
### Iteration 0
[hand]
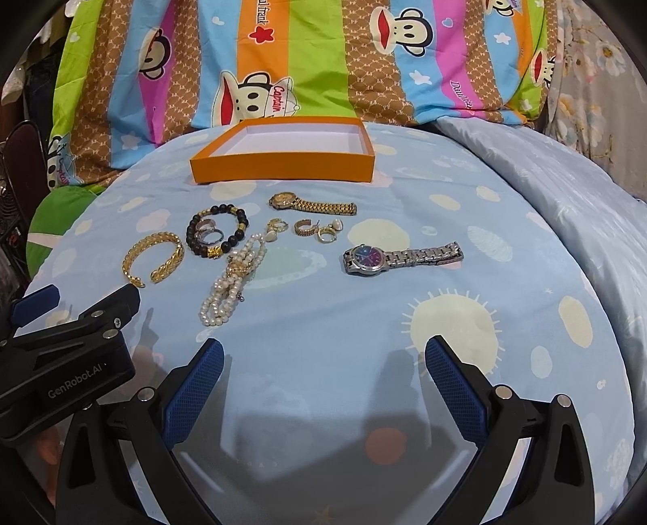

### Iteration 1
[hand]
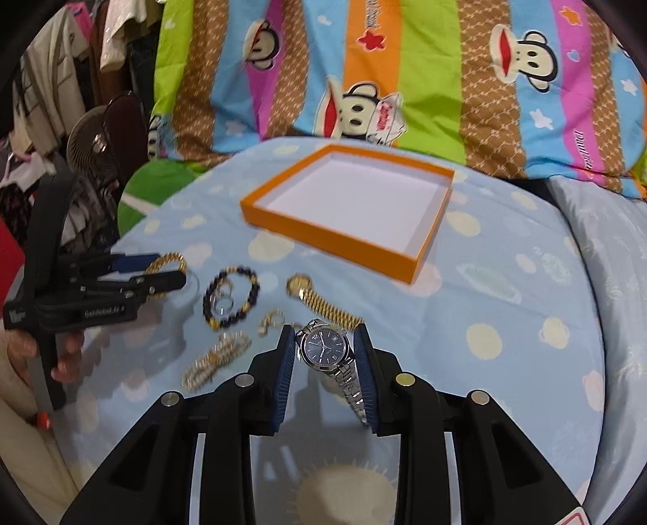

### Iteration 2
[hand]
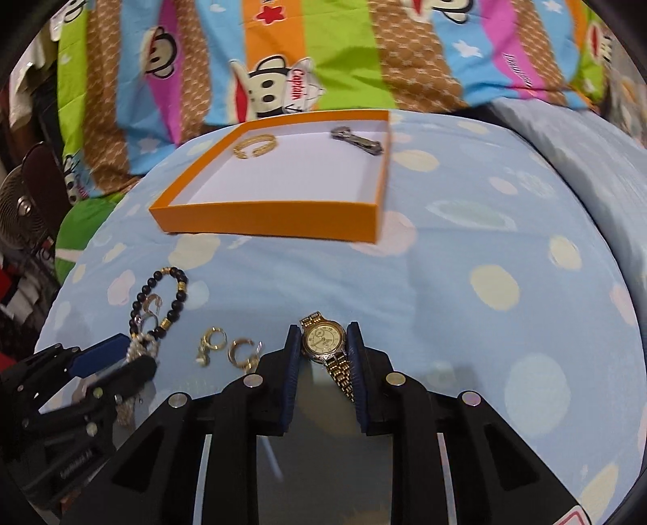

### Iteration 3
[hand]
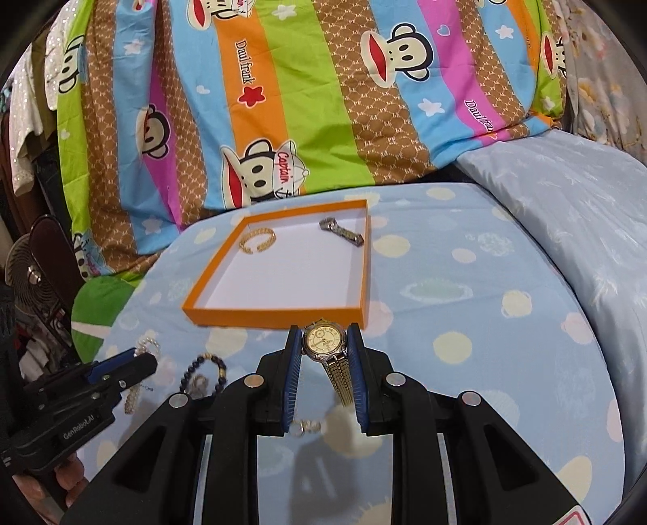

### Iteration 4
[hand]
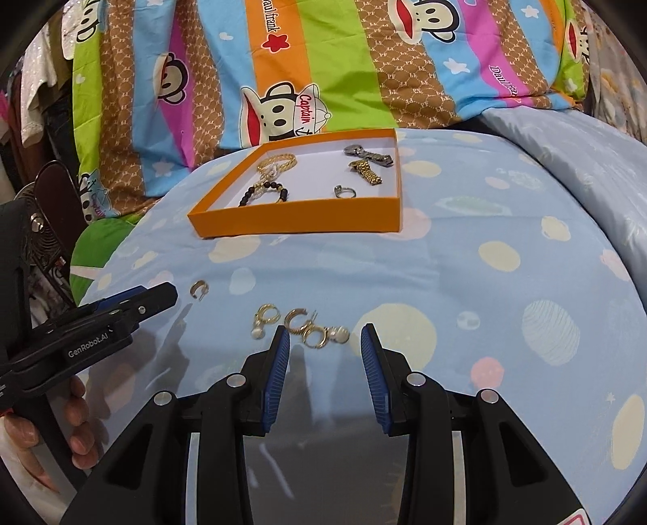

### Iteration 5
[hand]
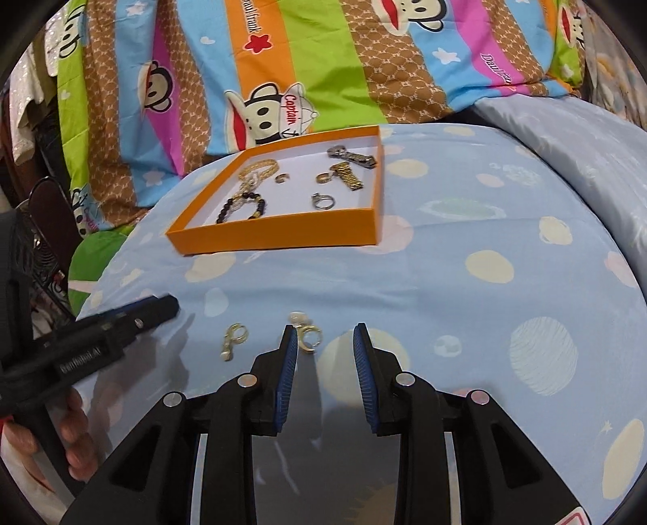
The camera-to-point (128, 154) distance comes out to 44.7 cm.
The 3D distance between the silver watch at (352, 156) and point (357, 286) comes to 19.7 cm.
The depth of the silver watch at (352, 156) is 28.5 cm.
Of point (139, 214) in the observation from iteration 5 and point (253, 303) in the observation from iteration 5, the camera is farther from point (139, 214) in the observation from iteration 5.
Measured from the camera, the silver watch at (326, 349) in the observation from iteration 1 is 11.9 cm away.
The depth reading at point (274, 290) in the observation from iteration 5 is 17.5 cm.
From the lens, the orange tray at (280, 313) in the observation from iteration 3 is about 22.7 cm away.
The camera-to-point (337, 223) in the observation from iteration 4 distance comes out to 20.0 cm.
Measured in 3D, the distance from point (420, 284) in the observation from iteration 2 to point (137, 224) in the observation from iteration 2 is 31.9 cm.
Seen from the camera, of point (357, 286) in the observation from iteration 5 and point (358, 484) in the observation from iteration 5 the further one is point (357, 286) in the observation from iteration 5.
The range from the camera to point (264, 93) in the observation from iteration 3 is 49.4 cm.
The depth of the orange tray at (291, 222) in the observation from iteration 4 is 20.9 cm.
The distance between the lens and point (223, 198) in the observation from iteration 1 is 35.4 cm.
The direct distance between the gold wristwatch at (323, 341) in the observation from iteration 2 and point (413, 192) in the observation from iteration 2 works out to 14.3 cm.
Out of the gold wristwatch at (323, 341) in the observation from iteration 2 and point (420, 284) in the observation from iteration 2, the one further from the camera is point (420, 284) in the observation from iteration 2.
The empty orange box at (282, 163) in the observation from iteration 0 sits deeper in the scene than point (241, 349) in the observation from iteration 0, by 11.8 cm.
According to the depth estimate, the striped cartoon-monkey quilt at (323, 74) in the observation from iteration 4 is 43.7 cm from the camera.
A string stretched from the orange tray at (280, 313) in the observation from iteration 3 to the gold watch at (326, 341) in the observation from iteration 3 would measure 12.0 cm.
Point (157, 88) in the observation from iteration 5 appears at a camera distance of 45.9 cm.
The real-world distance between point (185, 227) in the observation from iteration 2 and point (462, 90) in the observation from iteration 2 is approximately 48.0 cm.
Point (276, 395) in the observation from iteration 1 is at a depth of 7.3 cm.
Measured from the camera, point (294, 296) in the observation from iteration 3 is 28.1 cm away.
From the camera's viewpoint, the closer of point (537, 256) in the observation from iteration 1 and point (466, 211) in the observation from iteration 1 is point (537, 256) in the observation from iteration 1.
